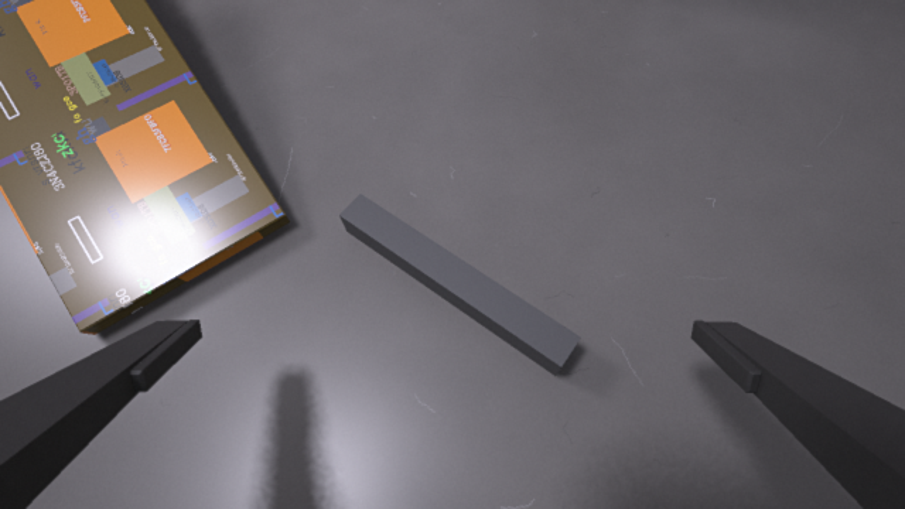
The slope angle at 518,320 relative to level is 0°.
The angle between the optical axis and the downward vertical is 28°.
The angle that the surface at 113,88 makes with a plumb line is 73°.
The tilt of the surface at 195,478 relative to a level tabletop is 0°.
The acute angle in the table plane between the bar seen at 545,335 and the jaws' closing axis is 37°.
